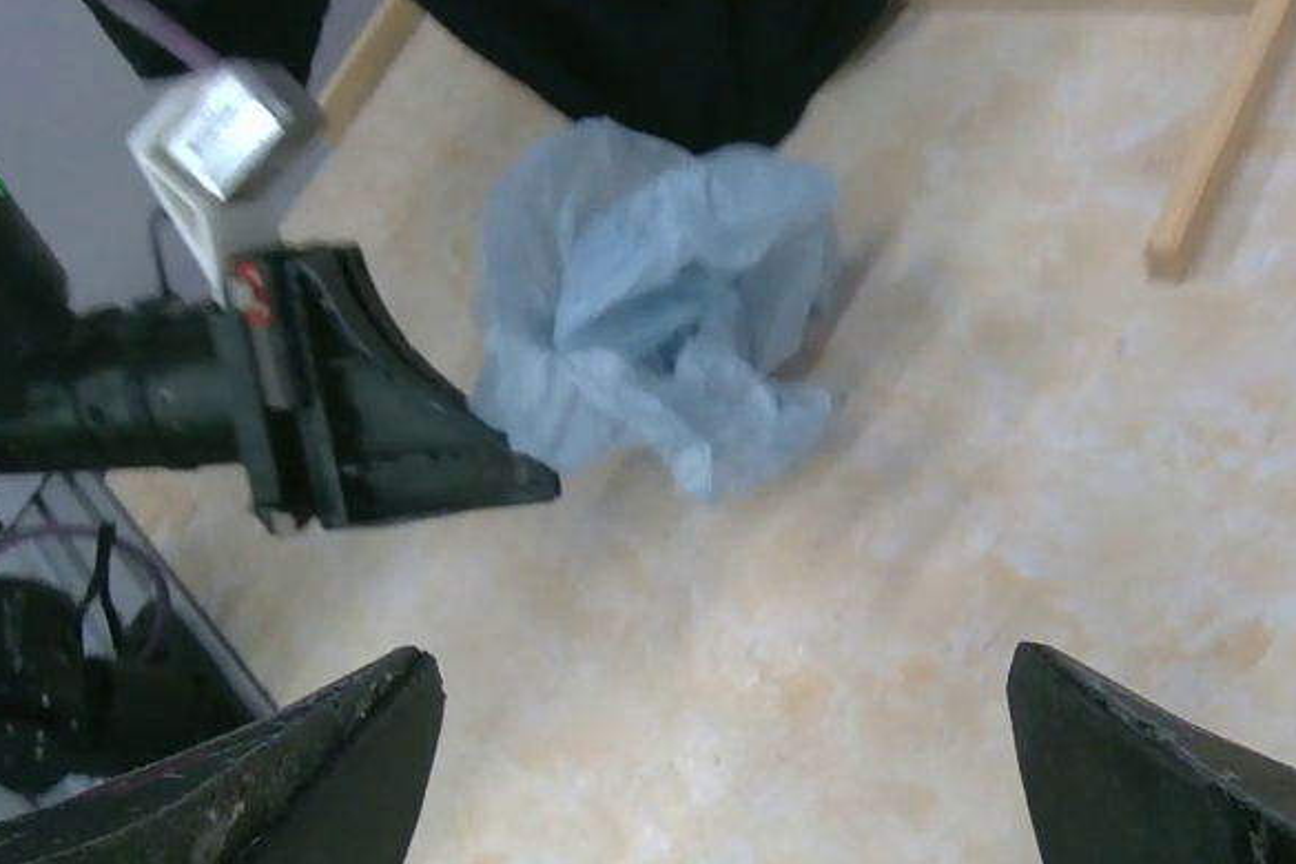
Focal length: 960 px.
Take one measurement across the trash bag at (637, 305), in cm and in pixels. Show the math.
Actual size ≈ 13.4 cm
Opposite edges: (480, 278), (803, 335)
Size in the image = √((803 − 480)² + (335 − 278)²) = 328 px
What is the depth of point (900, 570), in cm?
38.3
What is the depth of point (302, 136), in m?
0.32
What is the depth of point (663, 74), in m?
0.46
